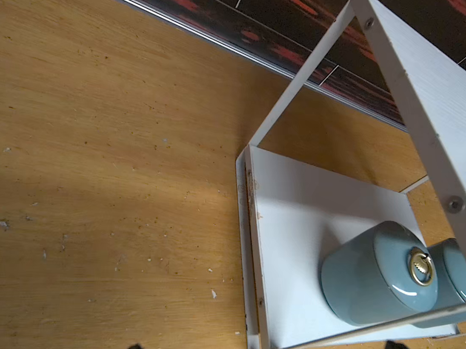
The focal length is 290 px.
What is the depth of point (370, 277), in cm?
23.0
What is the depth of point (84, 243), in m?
0.224
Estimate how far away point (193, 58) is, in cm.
40.2
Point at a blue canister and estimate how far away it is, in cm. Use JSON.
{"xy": [379, 282], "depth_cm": 22.4}
